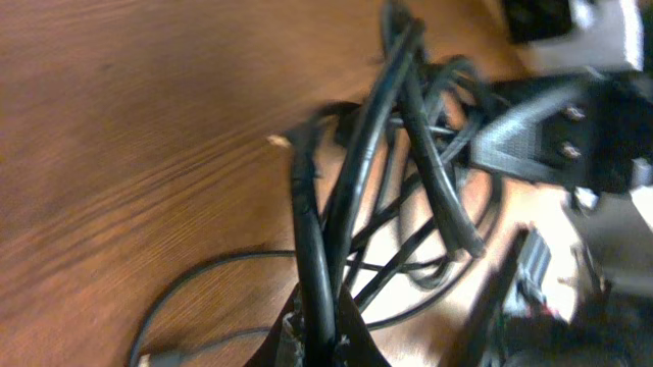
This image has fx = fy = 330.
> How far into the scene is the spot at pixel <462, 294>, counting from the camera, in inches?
about 16.1 in
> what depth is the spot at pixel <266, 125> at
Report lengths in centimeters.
about 33.2 cm
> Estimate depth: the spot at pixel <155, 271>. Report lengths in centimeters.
about 24.8 cm
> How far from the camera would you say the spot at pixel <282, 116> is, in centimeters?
about 34.5 cm
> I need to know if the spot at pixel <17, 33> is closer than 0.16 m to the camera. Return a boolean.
false
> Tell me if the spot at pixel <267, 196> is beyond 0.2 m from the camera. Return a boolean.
true
